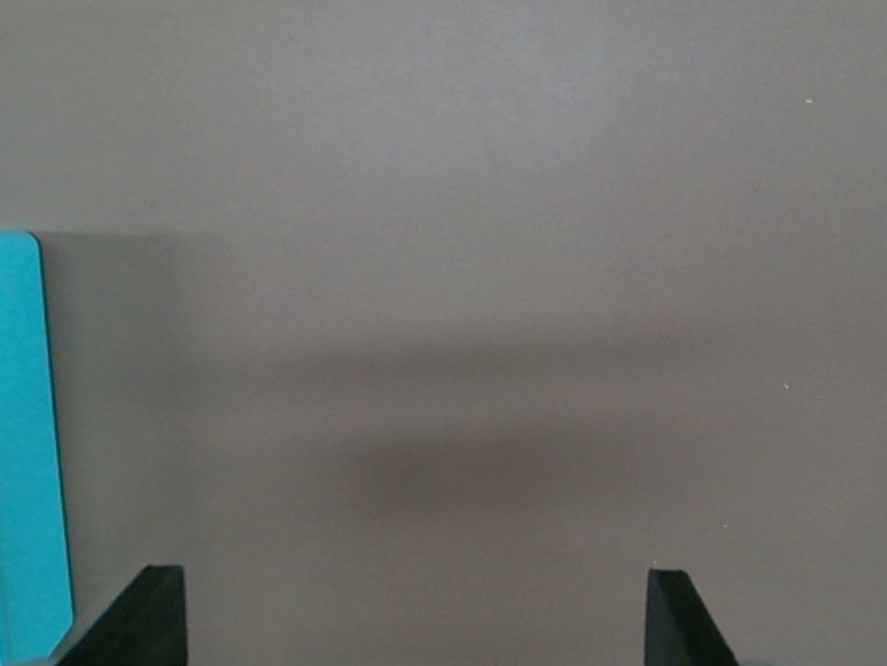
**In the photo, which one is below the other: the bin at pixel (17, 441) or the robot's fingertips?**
the robot's fingertips

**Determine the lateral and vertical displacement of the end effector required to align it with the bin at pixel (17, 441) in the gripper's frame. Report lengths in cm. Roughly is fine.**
28 centimetres left and 7 centimetres down

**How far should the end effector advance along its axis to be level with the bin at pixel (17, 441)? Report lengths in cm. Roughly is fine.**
about 33 centimetres

